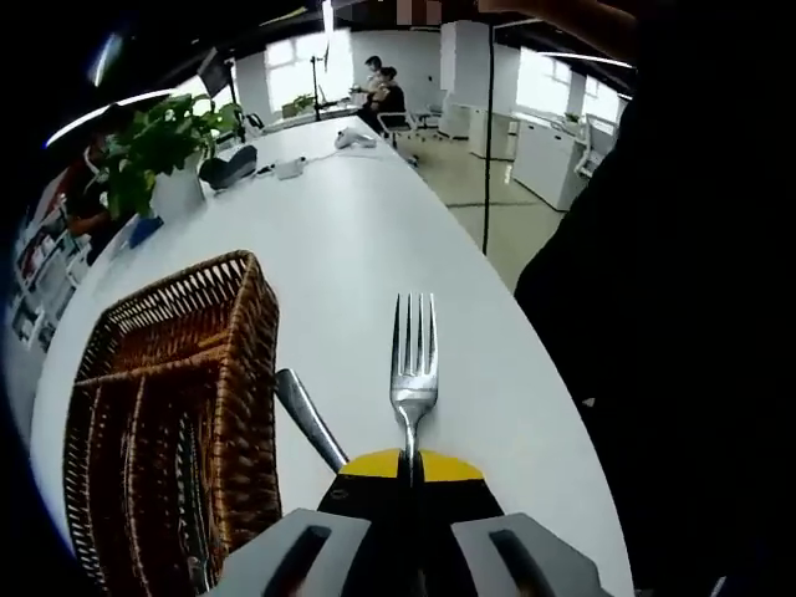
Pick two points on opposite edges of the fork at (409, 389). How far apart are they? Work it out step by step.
Physical size ≈ 2.4 cm
Edges: (391, 389), (437, 389)
Size in the image = 437 − 391 = 46 px
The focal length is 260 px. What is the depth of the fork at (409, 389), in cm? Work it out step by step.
Distance = focal length × physical size / size in the image = 260 × 2.4 / 46 = 13.6 cm
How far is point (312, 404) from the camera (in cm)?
14.9
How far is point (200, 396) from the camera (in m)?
0.13
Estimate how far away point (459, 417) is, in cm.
14.6
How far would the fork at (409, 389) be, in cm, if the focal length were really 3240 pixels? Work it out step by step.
Distance = focal length × physical size / size in the image = 3240 × 2.4 / 46 = 169.0 cm
